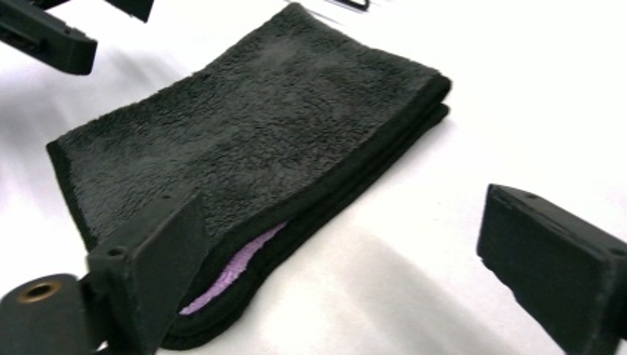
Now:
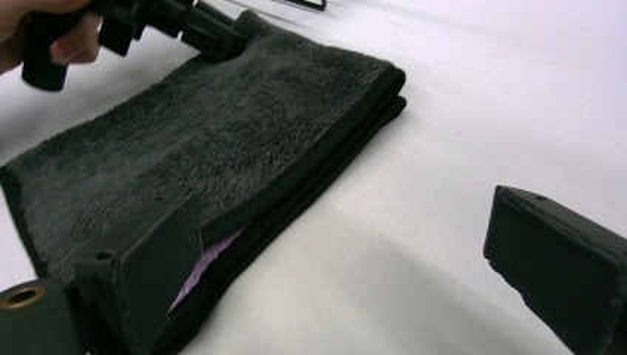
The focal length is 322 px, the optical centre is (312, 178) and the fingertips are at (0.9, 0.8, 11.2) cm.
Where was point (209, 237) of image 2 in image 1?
[258, 227]
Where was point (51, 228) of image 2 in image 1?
[101, 205]
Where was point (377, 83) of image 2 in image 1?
[425, 90]
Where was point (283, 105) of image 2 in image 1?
[329, 104]
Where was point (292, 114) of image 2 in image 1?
[338, 114]
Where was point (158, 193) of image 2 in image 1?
[208, 180]
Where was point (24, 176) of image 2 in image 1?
[73, 153]
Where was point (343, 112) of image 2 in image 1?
[390, 116]
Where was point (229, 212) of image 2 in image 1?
[277, 204]
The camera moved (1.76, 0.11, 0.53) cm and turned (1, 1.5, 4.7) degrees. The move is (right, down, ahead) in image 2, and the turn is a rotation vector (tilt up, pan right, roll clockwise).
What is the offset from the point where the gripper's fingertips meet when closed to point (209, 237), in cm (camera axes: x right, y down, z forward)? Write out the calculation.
Same point in image 1: (258, 227)
Lens distortion: small
Without the rotation = (258, 227) rotated by (-1, -1.5, -4.7) degrees = (254, 238)
Parallax in x = 254 - 209 = 45 px
Pixels from centre = 254 - 312 = -58 px
Depth = (focal length * move right - pixels from centre * move ahead) / parallax = (322 * 1.76 - (-58) * 0.53) / 45 = (566.72 - (-30.74)) / 45 = 597.46 / 45 = 13.3 cm
Right of the camera = (x - centre x) * depth / focal length = (209 - 312) * 13.3 / 322 = -4.3 cm
Down from the camera = (y - centre y) * depth / focal length = (237 - 178) * 13.3 / 322 = 2.4 cm
Offset = (right, down, depth) - fingertips = (-4.3, 2.4, 13.3) - (0.9, 0.8, 11.2) = (-5.2, 1.6, 2.1) cm
Between the fingers? no
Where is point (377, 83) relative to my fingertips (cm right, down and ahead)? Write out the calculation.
Same point in image 1: (425, 90)
Lens distortion: small
Without the rotation = (425, 90) rotated by (-1, -1.5, -4.7) degrees = (408, 88)
Parallax in x = 408 - 377 = 31 px
Pixels from centre = 408 - 312 = 96 px
Depth = (focal length * move right - pixels from centre * move ahead) / parallax = (322 * 1.76 - 96 * 0.53) / 31 = (566.72 - 50.88) / 31 = 515.84 / 31 = 16.6 cm
Right of the camera = (x - centre x) * depth / focal length = (377 - 312) * 16.6 / 322 = 3.4 cm
Down from the camera = (y - centre y) * depth / focal length = (83 - 178) * 16.6 / 322 = -4.9 cm
Offset = (right, down, depth) - fingertips = (3.4, -4.9, 16.6) - (0.9, 0.8, 11.2) = (2.5, -5.7, 5.4) cm
Between the fingers? no
